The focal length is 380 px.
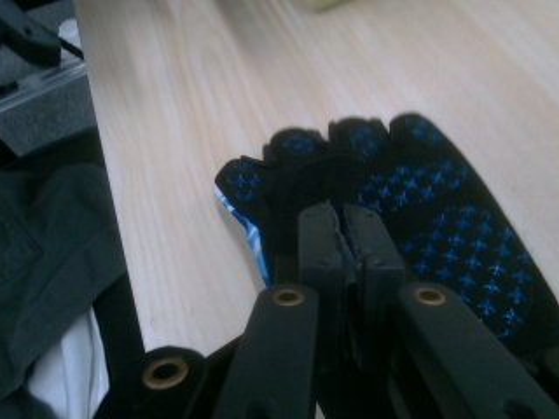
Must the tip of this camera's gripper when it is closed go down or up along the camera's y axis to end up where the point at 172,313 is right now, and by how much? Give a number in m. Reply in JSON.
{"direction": "down", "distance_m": 0.033}

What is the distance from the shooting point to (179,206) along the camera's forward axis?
0.167 metres

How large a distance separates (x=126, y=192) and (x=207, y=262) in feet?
0.179

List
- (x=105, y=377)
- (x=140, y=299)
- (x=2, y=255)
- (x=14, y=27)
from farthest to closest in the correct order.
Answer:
(x=2, y=255) → (x=105, y=377) → (x=14, y=27) → (x=140, y=299)

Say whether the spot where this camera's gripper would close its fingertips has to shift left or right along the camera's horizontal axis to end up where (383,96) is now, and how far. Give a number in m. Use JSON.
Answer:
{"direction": "right", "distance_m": 0.033}

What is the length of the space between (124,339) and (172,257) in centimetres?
10.3

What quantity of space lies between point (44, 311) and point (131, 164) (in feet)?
0.424

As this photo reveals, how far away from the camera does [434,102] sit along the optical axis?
16.5cm

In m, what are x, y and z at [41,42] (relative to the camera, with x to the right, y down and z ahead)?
(-0.127, -0.089, 0.208)

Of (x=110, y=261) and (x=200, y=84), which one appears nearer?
(x=200, y=84)

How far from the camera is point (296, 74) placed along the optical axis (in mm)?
186

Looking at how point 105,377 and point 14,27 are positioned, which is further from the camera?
point 105,377

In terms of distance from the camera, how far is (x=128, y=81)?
20.7 centimetres

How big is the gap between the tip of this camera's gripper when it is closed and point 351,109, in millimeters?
81

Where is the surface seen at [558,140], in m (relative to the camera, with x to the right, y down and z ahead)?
(0.112, -0.028, 0.146)

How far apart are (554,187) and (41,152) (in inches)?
19.06

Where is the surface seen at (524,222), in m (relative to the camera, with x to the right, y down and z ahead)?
(0.091, 0.005, 0.135)

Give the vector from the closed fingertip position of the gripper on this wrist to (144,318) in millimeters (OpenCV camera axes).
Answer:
(-67, 36, 37)

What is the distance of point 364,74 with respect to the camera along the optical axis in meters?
0.178

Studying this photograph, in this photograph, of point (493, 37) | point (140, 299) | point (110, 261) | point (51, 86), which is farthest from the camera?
point (51, 86)

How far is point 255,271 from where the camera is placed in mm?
148

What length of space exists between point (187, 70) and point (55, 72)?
48.92 inches

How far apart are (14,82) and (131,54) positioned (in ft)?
4.209

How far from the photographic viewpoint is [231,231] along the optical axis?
15.7 centimetres

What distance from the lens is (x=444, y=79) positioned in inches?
6.63

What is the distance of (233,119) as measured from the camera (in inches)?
7.17
